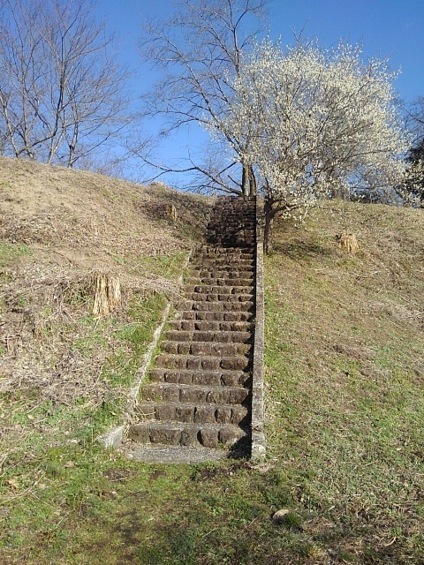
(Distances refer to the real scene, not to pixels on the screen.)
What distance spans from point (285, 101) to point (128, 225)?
578 cm

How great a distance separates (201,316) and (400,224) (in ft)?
34.8

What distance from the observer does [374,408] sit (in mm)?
6812

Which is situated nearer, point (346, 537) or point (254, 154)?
point (346, 537)

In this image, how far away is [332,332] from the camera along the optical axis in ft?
30.5

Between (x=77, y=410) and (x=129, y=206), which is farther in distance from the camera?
(x=129, y=206)

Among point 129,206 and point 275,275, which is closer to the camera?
point 275,275

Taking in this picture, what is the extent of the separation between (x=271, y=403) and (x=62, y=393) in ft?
10.1

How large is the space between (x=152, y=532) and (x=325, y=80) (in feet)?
39.9

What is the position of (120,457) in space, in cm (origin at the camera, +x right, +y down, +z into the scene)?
(-117, 224, 571)

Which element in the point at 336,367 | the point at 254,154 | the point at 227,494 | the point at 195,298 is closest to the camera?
the point at 227,494

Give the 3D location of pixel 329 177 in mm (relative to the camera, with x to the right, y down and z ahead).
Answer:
(3421, -3059, 13078)

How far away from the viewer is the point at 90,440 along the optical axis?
5.64m

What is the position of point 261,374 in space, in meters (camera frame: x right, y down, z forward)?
(0.81, 1.52, 7.38)

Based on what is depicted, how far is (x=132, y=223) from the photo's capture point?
45.0ft

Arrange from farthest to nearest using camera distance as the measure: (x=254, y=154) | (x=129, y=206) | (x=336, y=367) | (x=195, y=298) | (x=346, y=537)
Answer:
(x=129, y=206)
(x=254, y=154)
(x=195, y=298)
(x=336, y=367)
(x=346, y=537)

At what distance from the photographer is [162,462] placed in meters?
5.73

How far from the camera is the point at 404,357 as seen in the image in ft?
28.7

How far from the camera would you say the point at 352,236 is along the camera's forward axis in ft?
47.5

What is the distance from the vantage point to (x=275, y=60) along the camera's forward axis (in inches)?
533

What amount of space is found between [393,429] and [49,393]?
4.74m

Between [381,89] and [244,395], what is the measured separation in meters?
11.4

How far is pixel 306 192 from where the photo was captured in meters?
12.5
